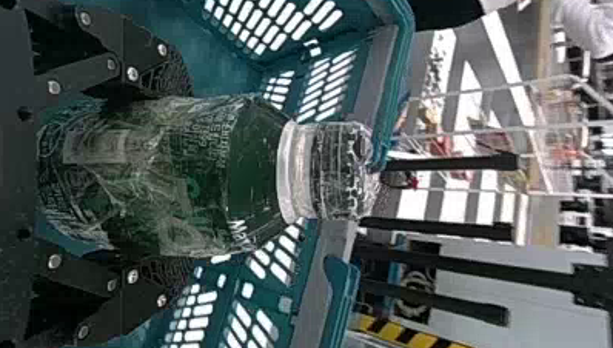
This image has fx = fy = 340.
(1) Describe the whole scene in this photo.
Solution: A clear plastic-looking bottle with a dark green middle lies sideways in the image, between the black jaws of a gripper. Behind it is a teal plastic basket with slotted sides. The background is blurry, with white wire racking, black bars and a strip of yellow and black stripes.
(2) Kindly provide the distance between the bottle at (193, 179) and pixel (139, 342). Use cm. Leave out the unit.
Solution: 34.5
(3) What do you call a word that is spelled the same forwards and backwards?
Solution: A palindrome
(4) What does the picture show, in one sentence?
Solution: A black gripper is at a green bottle, with a teal slotted basket behind it.
